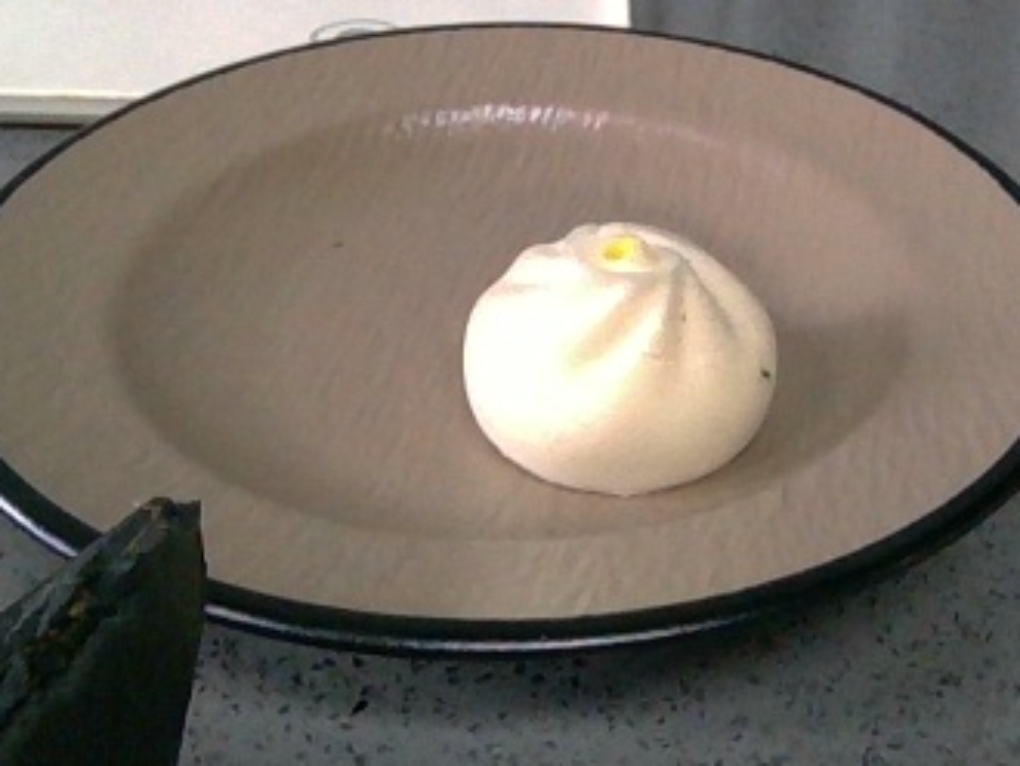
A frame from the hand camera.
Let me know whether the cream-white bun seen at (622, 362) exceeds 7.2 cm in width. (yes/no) no
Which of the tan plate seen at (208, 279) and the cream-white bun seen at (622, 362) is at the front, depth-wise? The cream-white bun is closer.
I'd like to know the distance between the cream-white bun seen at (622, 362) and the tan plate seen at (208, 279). Around 10.9 cm.
